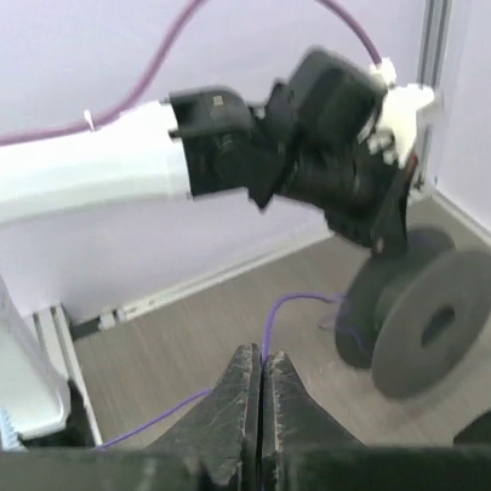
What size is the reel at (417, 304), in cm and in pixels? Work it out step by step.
True size ≈ 16.1 cm
Endpoints: (373, 378), (453, 245)
Size in the image = √((453 − 373)² + (378 − 245)²) = 155 px
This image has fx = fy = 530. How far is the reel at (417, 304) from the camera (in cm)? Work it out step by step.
Distance = focal length × true size / size in the image = 530 × 16.1 / 155 = 55.1 cm
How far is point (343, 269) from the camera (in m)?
0.903
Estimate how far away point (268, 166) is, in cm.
41.8
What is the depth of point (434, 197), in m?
1.021
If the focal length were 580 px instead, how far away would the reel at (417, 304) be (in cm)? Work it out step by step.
Distance = focal length × true size / size in the image = 580 × 16.1 / 155 = 60.2 cm
